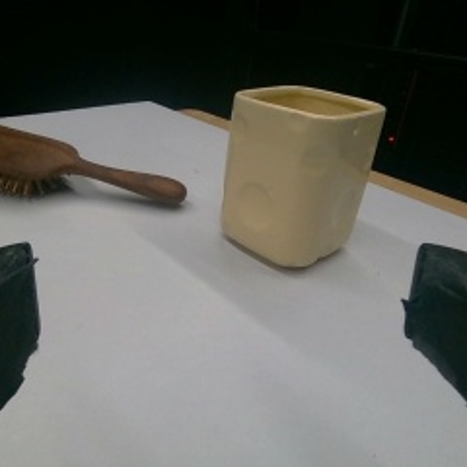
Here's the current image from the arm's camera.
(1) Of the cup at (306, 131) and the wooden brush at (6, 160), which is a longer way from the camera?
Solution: That's the wooden brush.
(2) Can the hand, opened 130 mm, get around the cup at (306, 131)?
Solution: yes
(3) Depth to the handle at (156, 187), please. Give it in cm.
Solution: It's about 36.1 cm away.
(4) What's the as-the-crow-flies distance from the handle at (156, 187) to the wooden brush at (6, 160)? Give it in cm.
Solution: Approximately 12.7 cm.
